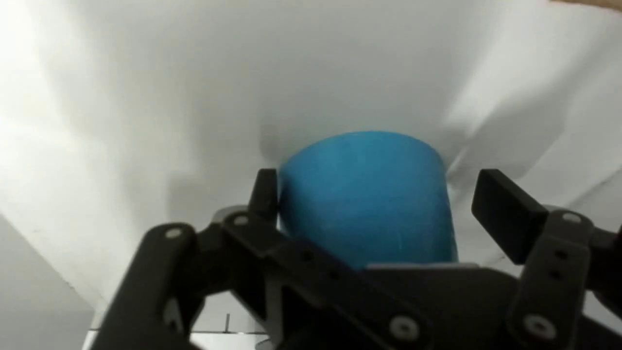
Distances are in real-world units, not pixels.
How far is it from the spot at pixel <563, 95> over to the spot at pixel <396, 208>?
Looks like 3.2 inches.
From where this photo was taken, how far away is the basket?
I'd need a view that shows the basket, and this one doesn't.
Give the pixel coordinates of the small light-blue cup.
<369, 204>
